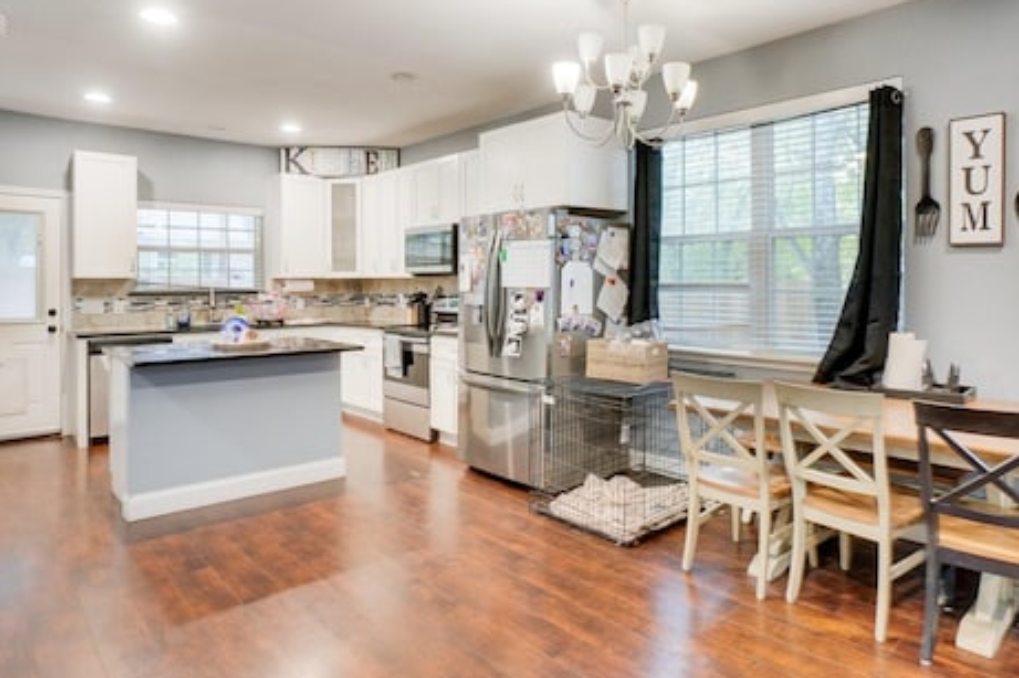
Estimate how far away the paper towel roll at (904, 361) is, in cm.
318.2
